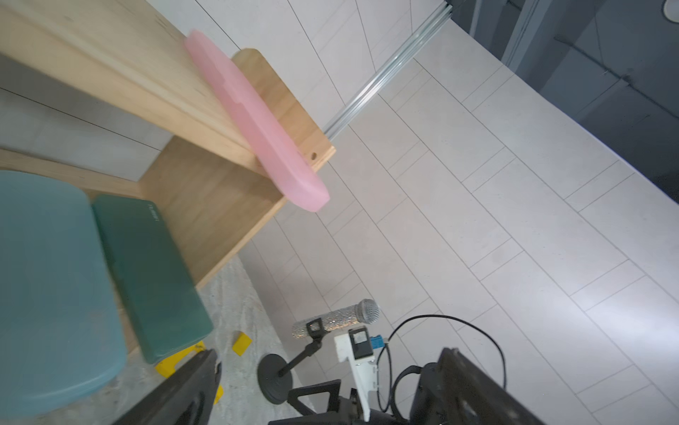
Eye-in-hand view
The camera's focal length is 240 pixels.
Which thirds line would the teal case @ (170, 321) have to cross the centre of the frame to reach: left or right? right
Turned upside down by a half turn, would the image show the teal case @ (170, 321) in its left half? no
